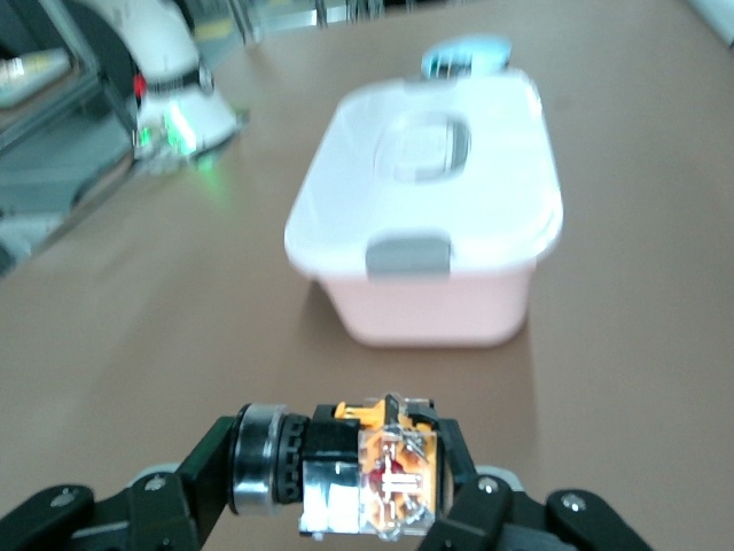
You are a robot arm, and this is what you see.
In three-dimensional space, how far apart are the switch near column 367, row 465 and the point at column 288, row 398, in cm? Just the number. 34.5
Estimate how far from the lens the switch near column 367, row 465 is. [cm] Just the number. 13.1
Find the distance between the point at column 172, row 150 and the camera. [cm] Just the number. 88.3
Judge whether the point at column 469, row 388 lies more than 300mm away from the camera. yes
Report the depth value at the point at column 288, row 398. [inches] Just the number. 18.1
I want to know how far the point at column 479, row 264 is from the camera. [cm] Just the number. 34.2
